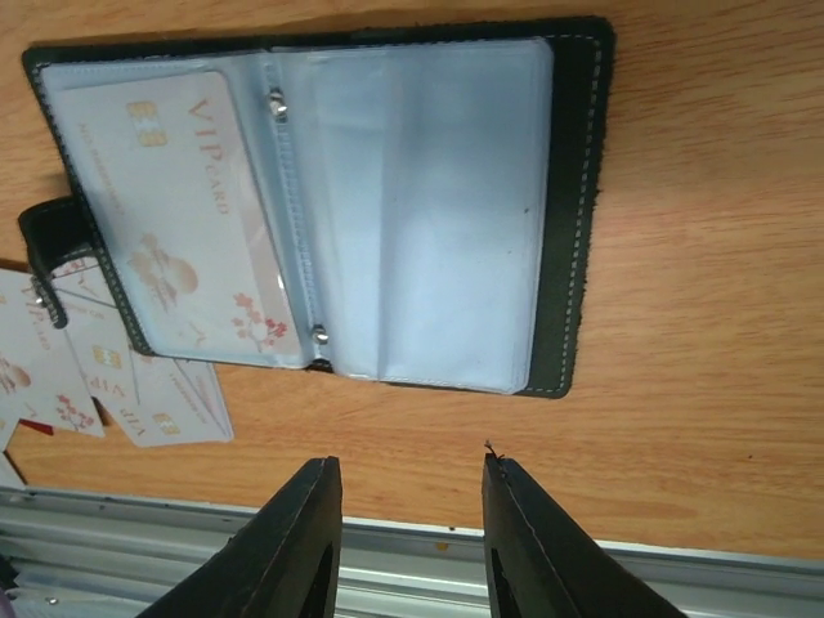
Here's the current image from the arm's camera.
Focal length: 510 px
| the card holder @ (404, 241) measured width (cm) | 9.7 |
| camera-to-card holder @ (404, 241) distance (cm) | 13.4 |
